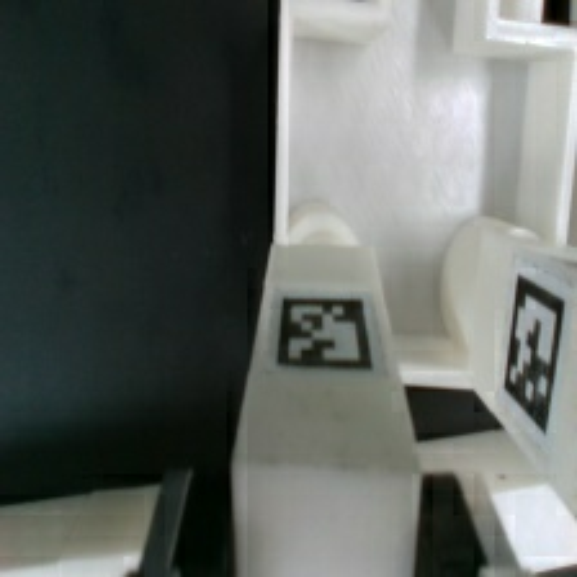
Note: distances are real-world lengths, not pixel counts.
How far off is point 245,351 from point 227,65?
0.06 m

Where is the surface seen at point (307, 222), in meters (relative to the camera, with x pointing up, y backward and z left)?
(0.012, -0.141, -0.005)

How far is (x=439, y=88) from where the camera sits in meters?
0.16

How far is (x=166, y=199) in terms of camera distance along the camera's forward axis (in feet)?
0.52

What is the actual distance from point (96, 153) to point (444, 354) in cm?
14.0

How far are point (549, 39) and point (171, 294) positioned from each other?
0.489 feet

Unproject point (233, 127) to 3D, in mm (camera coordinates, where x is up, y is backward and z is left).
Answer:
(34, -156, 23)

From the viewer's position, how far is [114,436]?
16.6 centimetres

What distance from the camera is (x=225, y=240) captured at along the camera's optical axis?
16.1 centimetres

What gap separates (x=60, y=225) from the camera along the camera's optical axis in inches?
6.18

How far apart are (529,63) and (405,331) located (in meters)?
0.07

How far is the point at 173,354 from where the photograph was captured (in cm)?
16.4

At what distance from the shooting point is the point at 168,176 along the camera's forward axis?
157 mm

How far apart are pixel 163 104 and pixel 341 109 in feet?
0.22

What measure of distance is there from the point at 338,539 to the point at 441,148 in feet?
0.39

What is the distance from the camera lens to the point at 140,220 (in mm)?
158

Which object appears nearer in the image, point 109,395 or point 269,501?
point 269,501

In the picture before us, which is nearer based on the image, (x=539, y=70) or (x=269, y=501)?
(x=269, y=501)

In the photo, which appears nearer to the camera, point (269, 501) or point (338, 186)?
point (269, 501)

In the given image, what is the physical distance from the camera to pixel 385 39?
15.4 cm

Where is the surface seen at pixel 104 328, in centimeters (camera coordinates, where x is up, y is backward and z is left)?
(-1.0, -16.2, 7.5)
